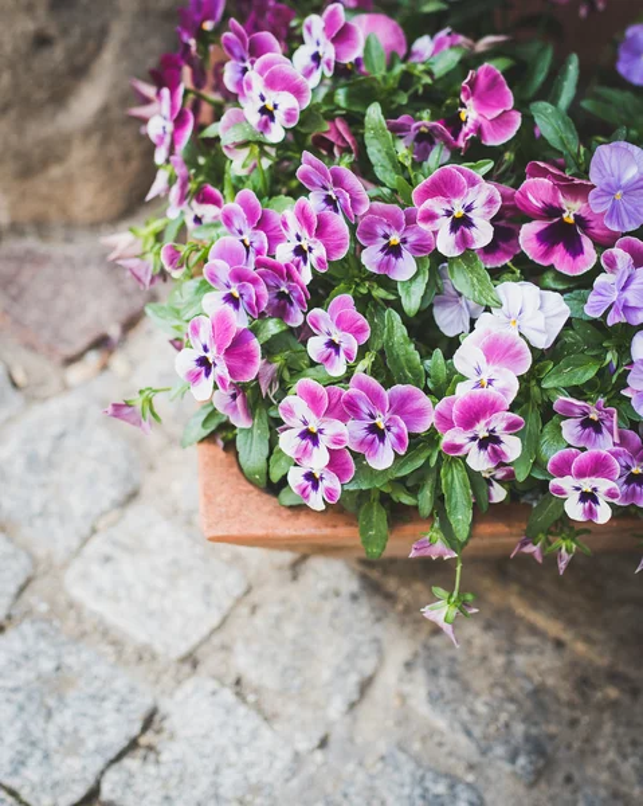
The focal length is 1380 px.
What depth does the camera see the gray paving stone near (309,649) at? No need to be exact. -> About 73 cm.
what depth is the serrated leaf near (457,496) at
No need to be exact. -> I'd estimate 58 cm.
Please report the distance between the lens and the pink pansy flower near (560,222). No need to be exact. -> 58 cm, roughly.
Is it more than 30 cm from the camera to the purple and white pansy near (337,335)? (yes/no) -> yes
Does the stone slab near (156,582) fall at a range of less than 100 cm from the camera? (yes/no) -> yes
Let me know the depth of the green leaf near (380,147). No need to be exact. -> Roughly 60 cm from the viewpoint.
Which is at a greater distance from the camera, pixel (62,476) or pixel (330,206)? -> Pixel (62,476) is deeper.
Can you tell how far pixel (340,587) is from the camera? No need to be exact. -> Estimated at 76 cm.
